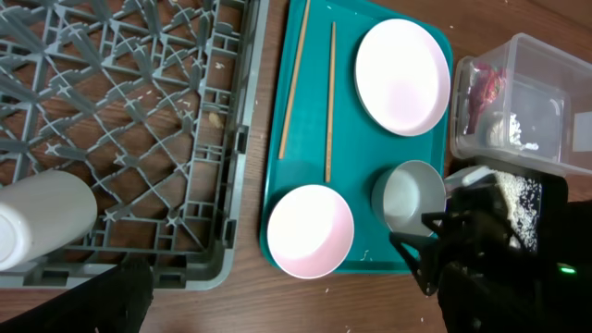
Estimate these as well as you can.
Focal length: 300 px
Give me the range from the camera to the spot at pixel <360, 22>. I need it in inches. -> 18.5 inches
Is the spot at pixel <33, 205> or is the spot at pixel <273, 109> the farther one from the camera? -> the spot at pixel <273, 109>
is the spot at pixel <575, 138> behind the spot at pixel <166, 20> depth-wise -> yes
What's the range from the camera to the spot at pixel <177, 14> in inches? -> 13.9 inches
how far is it the spot at pixel <273, 109> to the spot at pixel <117, 192>
I need it in inches. -> 8.6 inches
